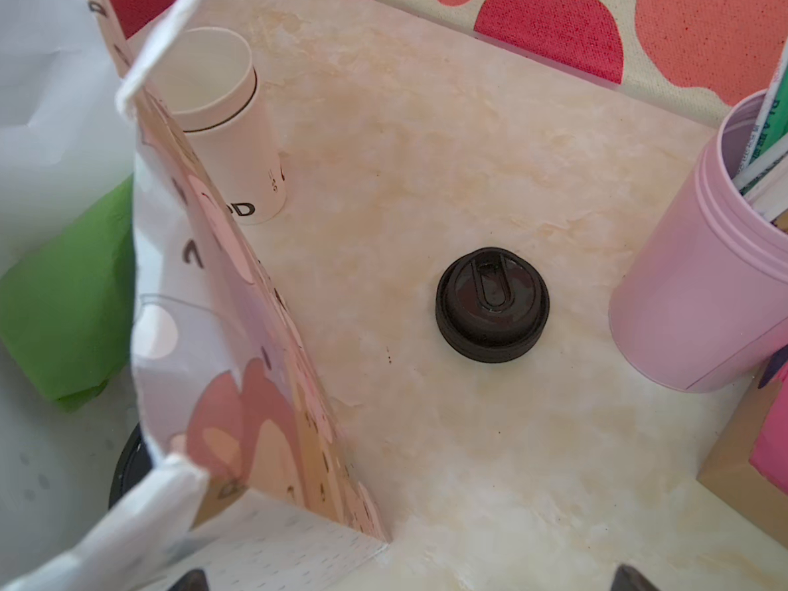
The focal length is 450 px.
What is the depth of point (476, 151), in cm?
44.5
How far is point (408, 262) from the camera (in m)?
0.396
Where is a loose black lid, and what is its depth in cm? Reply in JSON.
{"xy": [491, 303], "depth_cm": 34.3}
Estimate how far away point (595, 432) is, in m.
0.326
